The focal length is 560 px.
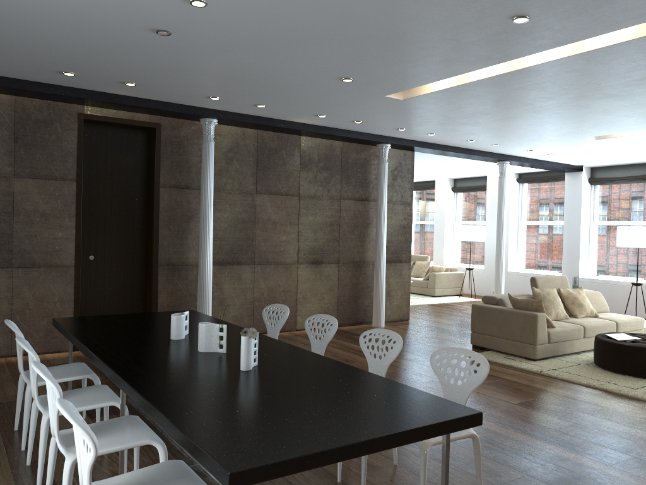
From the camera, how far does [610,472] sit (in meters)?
3.59

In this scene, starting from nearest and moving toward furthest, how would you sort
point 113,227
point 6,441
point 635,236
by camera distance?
point 6,441 → point 113,227 → point 635,236

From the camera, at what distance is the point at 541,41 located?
431cm

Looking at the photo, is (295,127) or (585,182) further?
(585,182)

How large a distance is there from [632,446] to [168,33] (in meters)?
4.62

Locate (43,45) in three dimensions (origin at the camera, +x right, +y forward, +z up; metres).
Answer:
(-2.36, 4.72, 1.66)

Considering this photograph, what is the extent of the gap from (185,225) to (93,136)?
61.2 inches

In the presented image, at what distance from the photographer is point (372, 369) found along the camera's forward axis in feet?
12.5

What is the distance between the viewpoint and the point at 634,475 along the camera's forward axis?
11.7ft

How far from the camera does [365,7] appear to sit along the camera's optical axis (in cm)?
373

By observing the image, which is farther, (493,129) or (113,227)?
(493,129)

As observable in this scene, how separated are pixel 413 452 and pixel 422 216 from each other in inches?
498

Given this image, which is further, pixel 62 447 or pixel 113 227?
pixel 113 227

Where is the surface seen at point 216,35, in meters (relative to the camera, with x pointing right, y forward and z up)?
(-0.83, 4.34, 1.61)

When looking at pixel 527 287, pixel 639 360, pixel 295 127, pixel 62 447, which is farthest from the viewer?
pixel 527 287

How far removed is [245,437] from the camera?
6.76 ft

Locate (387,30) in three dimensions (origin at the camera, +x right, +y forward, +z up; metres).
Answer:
(0.48, 4.15, 1.57)

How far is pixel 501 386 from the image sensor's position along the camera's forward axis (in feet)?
18.3

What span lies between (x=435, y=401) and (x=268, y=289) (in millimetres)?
5646

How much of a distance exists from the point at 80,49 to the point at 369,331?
11.2 ft

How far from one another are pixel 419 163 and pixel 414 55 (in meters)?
7.27

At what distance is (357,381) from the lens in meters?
2.87

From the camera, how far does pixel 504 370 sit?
6.25m
